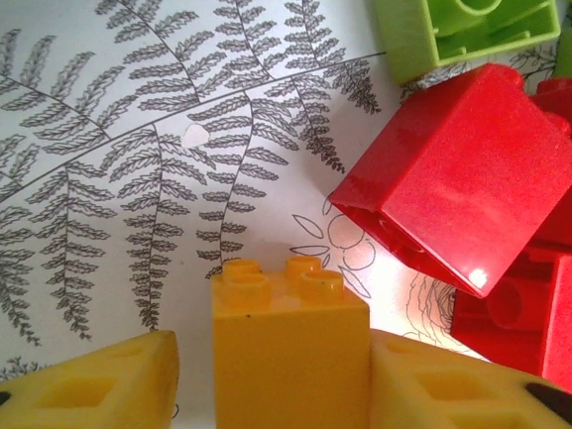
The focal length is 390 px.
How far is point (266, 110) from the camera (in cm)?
10.3
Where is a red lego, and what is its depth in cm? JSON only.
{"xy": [465, 172], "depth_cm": 7.8}
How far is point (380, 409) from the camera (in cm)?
7.6
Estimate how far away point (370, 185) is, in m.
0.088
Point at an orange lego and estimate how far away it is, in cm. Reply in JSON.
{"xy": [290, 329], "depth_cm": 7.4}
